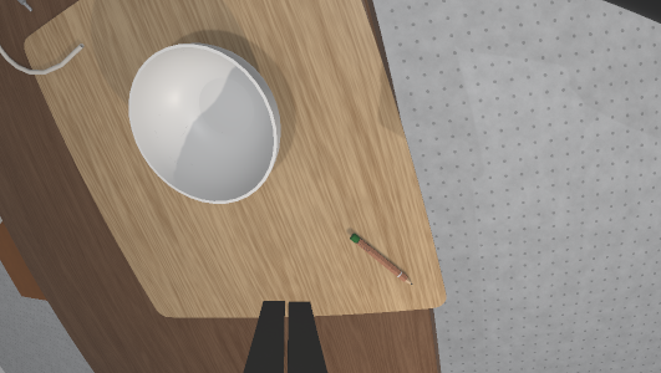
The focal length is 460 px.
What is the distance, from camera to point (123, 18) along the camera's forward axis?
43.9 cm

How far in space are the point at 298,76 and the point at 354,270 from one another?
0.738 ft

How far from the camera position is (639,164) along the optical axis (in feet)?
4.05

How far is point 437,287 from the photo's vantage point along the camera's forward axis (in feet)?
1.62

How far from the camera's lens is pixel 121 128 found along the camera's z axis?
1.680 feet

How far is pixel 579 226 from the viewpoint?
1390 mm

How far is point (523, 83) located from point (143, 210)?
1.10 meters

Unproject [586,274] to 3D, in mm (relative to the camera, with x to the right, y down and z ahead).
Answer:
(919, 314, 1461)

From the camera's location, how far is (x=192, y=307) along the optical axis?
63.2 cm

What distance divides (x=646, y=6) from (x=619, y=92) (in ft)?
1.99

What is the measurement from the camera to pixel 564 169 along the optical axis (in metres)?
1.32

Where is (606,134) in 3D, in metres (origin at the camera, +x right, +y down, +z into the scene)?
(0.843, -0.147, 1.229)

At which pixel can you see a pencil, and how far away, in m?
[380,257], 0.488 m

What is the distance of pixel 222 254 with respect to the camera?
1.841ft

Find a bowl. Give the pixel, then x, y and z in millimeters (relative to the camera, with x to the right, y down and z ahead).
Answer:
[204,122], at (-132, -68, 470)
